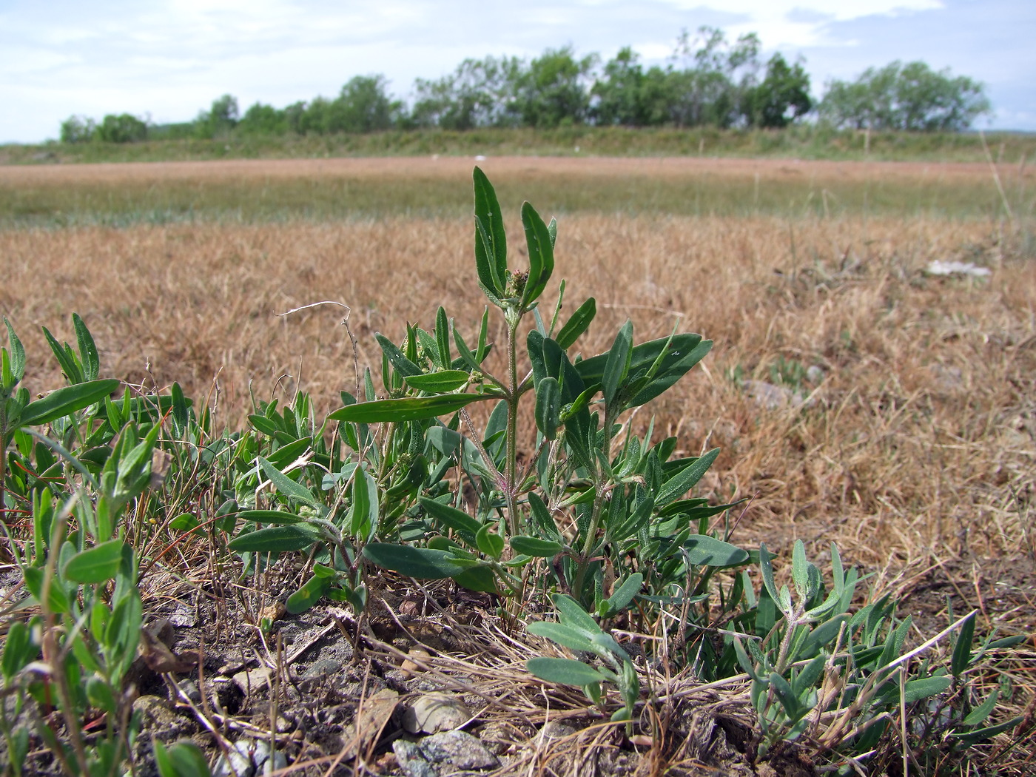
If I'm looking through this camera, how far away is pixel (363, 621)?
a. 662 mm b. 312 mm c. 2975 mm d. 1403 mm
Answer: b
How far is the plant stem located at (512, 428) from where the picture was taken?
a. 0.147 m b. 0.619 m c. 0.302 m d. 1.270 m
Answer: c
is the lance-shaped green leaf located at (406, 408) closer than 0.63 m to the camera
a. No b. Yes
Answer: b
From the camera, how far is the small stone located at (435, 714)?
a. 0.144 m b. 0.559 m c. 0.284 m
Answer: c
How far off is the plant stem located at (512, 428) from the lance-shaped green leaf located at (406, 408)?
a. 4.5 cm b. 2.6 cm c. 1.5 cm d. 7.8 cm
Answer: a
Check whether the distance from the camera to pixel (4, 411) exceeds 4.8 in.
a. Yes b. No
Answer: a
